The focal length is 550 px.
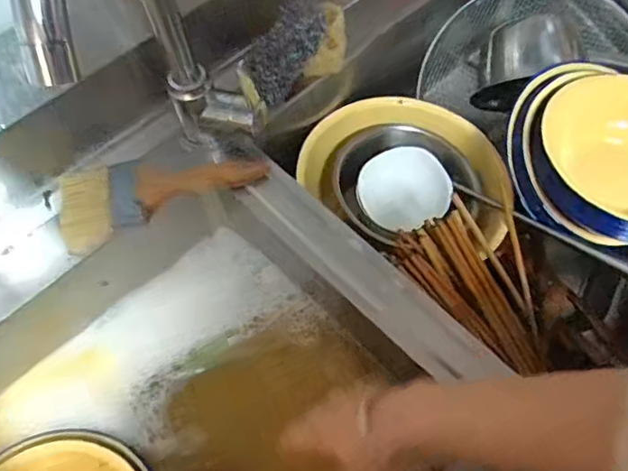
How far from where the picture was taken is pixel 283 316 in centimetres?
60.2

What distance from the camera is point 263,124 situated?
552 mm

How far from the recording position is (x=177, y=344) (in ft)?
1.93

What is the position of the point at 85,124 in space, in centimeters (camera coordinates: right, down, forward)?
(-21.4, -10.4, 53.1)

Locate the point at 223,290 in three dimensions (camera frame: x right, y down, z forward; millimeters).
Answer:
(-100, 60, 615)

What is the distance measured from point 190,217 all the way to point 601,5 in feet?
1.97

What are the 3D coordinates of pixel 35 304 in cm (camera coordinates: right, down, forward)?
(-24.8, 6.2, 51.0)

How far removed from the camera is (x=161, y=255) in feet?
1.94

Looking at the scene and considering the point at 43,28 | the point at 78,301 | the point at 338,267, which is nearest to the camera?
the point at 43,28

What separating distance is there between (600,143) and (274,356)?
456 mm

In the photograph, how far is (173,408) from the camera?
56.6 centimetres

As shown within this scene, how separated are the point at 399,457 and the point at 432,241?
0.684ft

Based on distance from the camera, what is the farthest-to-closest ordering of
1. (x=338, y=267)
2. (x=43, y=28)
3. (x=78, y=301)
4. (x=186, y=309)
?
(x=186, y=309), (x=78, y=301), (x=338, y=267), (x=43, y=28)

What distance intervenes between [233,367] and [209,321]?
0.06m

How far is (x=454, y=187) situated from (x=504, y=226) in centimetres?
8.9

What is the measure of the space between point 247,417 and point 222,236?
0.20 m

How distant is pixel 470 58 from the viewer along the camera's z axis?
0.80 metres

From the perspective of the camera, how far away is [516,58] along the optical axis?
679mm

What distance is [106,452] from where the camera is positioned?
1.685 feet

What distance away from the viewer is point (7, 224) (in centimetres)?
51.5

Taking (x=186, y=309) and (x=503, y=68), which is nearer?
(x=186, y=309)

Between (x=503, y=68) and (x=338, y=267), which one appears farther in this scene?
(x=503, y=68)
